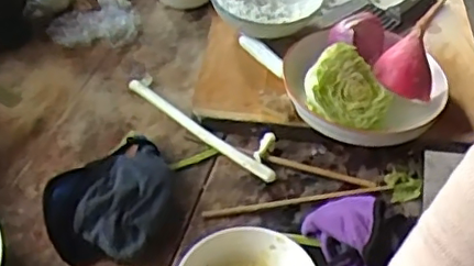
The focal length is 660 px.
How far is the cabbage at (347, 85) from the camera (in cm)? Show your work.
Opposite edges: (312, 64), (381, 120)
True size ≈ 10.5 cm
Size in pixels = √((381 - 312)² + (120 - 64)²) = 89 px
Depth = focal length · true size / size in pixels = 660 · 10.5 / 89 = 77.9 cm
